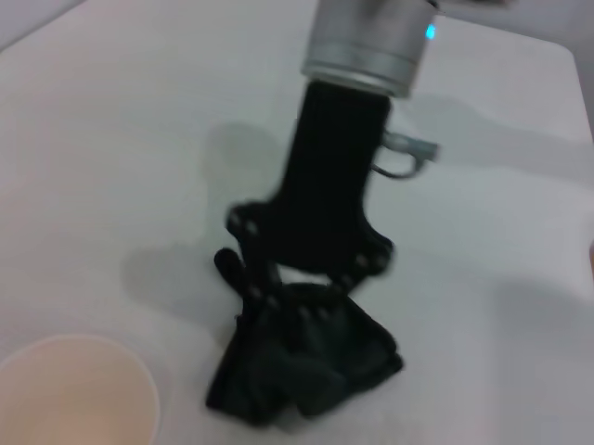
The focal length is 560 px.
Tell me the distance from the camera to point (498, 252).
446 millimetres
Say which is nearer to the lens: point (445, 44) or point (516, 400).
point (516, 400)
Which one is closer to the lens, point (320, 271) or point (233, 88), in this image?
point (320, 271)
Point (233, 88) is how far from point (320, 271)?
340 millimetres
If I'm looking through this camera, how far away is point (368, 422)?
322 millimetres
Checking: how far is point (293, 427) from my camera right now?
312 millimetres
How far do you reckon point (516, 400) is from point (293, 427)?
140 millimetres
Length of the straight line joining point (445, 44) and point (498, 252)?
381 millimetres
